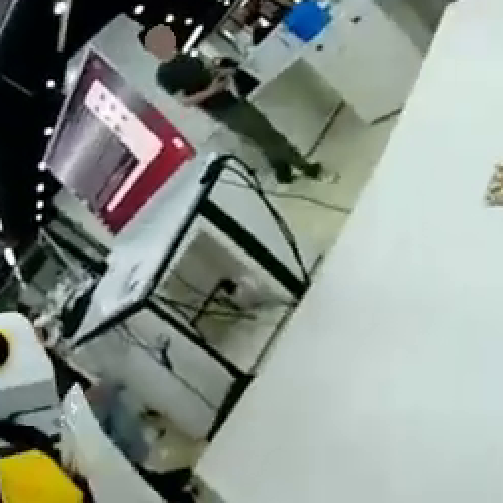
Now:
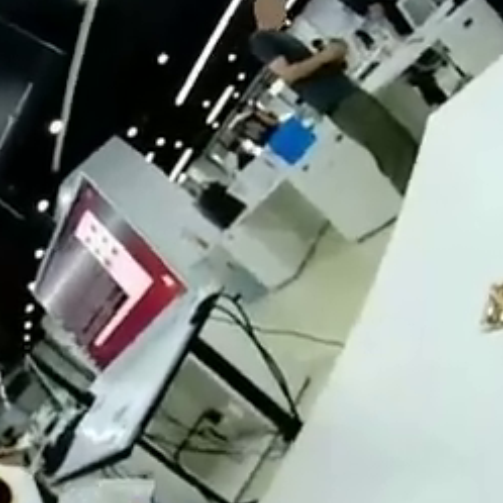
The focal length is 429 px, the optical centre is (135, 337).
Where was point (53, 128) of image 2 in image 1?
[57, 9]
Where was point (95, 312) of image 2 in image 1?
[107, 178]
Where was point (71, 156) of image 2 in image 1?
[76, 36]
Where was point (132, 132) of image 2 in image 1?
[139, 9]
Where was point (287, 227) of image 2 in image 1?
[302, 104]
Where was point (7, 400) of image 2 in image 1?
[23, 281]
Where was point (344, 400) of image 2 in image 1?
[350, 266]
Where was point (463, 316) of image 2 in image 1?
[468, 190]
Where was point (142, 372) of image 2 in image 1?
[153, 233]
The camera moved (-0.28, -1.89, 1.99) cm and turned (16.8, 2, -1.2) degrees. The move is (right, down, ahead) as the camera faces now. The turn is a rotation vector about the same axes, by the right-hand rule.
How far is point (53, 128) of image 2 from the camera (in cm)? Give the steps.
Same point in image 1: (57, 9)
Lens distortion: too large to triangulate
Depth: about 388.7 cm
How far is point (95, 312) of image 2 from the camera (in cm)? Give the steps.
Same point in image 1: (107, 178)
Lens distortion: too large to triangulate
Depth: about 74.3 cm
